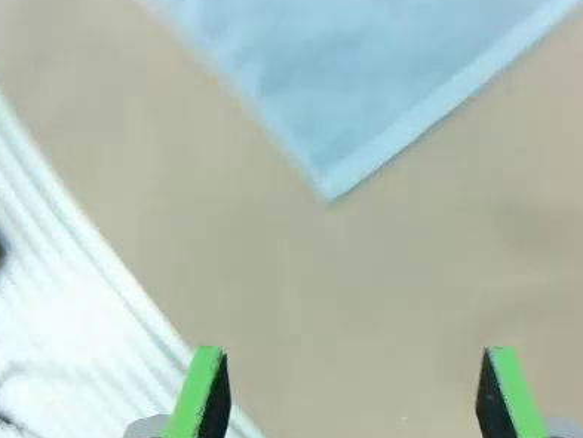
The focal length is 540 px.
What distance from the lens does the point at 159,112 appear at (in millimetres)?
409

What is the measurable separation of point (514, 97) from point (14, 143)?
56.3cm

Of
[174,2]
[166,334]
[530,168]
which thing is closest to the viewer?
[530,168]

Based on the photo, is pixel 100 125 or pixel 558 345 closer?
pixel 558 345

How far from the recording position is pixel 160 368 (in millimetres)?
588

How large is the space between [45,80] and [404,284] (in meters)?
0.347

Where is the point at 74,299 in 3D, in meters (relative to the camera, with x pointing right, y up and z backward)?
(-0.260, -0.094, -0.604)

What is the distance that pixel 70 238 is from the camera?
1.958 ft

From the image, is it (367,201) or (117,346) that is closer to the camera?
(367,201)

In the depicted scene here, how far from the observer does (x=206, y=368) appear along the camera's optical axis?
0.126m

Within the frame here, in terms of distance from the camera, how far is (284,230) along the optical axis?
39.7 cm

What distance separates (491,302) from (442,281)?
0.131 feet

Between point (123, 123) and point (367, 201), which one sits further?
point (123, 123)

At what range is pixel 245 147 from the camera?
1.302ft

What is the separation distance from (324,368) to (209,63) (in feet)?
0.816

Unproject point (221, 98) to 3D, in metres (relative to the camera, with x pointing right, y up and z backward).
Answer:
(-0.053, 0.090, -0.398)

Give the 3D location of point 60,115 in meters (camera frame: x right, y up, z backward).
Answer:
(-0.200, 0.089, -0.429)

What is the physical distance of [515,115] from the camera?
13.92 inches

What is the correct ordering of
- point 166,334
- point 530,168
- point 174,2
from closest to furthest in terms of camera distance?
point 530,168 < point 174,2 < point 166,334

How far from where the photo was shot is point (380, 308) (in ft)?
1.268

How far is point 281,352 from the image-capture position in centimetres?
40.6

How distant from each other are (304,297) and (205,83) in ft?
0.584
